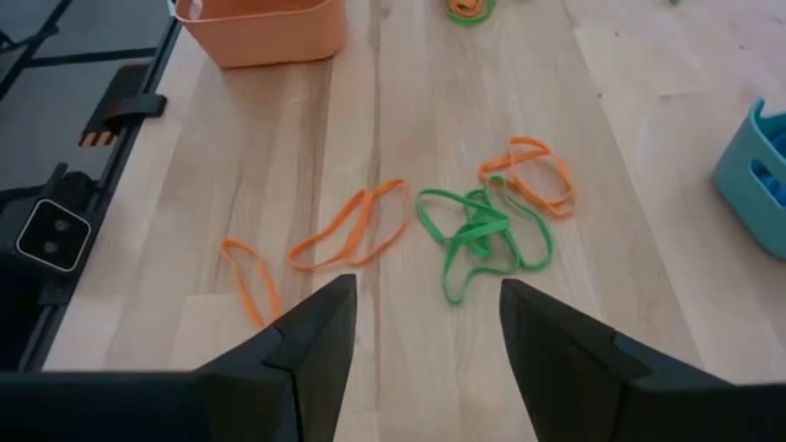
Q: Find the offset of the orange basket near 252,32 from the fingertip point, expressed in the gripper frame. I need it in cm. Number only. Positive means right and down and forward.
A: (-14.0, -9.2, 30.2)
Q: Identify whether the teal basket near 749,173 is left or right of the gripper in the image.
A: right
Q: What is the distance between the camera and the teal basket near 749,173? I need it in cm. Number only.
A: 24.3
